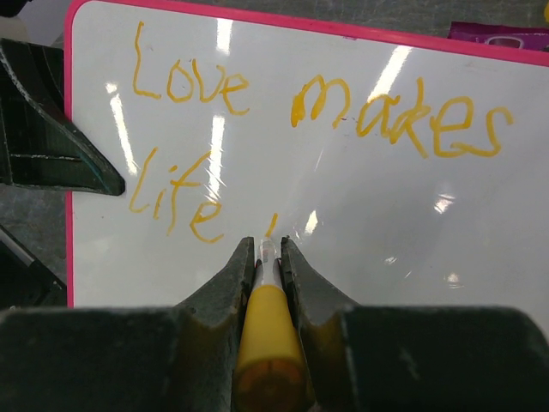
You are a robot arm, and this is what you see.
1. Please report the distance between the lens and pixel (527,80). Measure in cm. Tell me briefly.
The distance from the camera to pixel (527,80) is 15.8 cm.
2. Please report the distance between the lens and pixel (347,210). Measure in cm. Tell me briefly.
The distance from the camera to pixel (347,210) is 19.8 cm.
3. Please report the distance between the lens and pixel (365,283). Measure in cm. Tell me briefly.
The distance from the camera to pixel (365,283) is 20.6 cm.
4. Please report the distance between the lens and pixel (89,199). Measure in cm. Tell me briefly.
The distance from the camera to pixel (89,199) is 25.6 cm.
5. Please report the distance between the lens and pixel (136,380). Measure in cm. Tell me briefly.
The distance from the camera to pixel (136,380) is 3.1 cm.
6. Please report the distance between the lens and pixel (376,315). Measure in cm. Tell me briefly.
The distance from the camera to pixel (376,315) is 3.5 cm.
